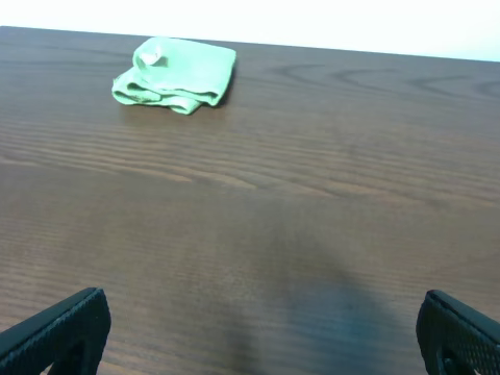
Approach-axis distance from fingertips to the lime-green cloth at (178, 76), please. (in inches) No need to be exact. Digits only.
15

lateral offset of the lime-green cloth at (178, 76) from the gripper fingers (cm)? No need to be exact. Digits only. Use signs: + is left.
10

